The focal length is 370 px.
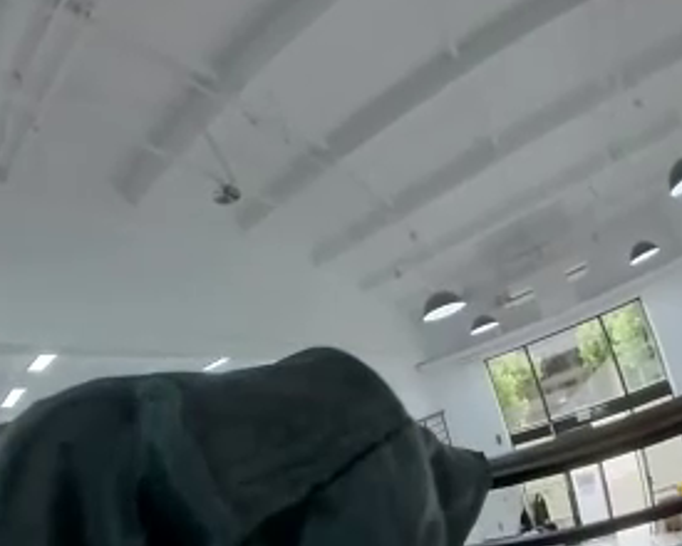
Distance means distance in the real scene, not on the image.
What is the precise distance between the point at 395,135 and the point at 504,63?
46.67 inches

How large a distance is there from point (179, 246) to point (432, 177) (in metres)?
2.991

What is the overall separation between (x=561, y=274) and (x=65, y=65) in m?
6.759

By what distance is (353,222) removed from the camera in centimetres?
492.7

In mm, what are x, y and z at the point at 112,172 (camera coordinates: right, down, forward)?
(-1808, -889, 2693)

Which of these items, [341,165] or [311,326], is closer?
[341,165]

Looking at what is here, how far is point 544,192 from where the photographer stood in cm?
494.0

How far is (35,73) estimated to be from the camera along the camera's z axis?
60.94 inches

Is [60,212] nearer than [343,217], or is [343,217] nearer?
[60,212]

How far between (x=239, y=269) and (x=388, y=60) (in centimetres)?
246.4

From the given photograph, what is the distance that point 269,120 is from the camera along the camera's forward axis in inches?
117.94

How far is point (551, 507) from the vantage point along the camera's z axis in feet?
18.472

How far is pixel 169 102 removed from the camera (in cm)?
243.2

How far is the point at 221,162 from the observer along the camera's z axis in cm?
298.5

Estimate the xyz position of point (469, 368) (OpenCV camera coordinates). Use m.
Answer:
(2.563, 1.793, 7.267)

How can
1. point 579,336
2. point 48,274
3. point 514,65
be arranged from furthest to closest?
point 579,336 > point 514,65 > point 48,274

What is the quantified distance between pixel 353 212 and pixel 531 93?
7.631ft

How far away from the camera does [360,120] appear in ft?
11.218

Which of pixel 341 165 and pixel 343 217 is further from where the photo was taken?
pixel 343 217

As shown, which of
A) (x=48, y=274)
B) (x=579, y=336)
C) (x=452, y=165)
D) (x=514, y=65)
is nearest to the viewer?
(x=48, y=274)

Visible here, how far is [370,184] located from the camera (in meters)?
4.319

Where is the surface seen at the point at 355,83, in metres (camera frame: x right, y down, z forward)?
(0.164, -1.549, 3.036)

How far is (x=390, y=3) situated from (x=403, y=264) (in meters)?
3.784
